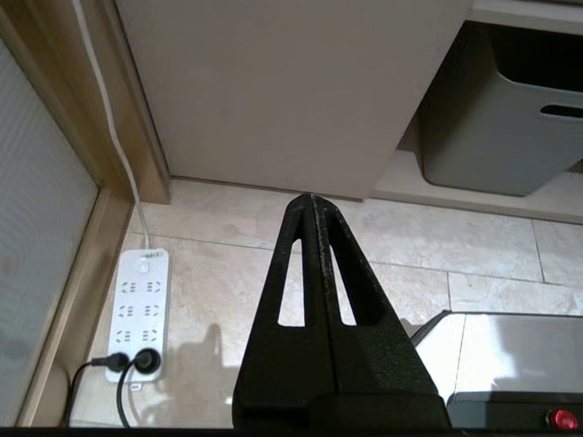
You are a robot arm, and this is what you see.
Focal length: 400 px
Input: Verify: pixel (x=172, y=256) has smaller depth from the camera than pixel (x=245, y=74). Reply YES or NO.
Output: NO.
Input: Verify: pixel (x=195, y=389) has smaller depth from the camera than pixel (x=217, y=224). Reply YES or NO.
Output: YES.
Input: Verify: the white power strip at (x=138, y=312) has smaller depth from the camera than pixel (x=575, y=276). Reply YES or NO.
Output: YES.
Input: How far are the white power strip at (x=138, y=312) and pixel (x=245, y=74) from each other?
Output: 46.3 centimetres.
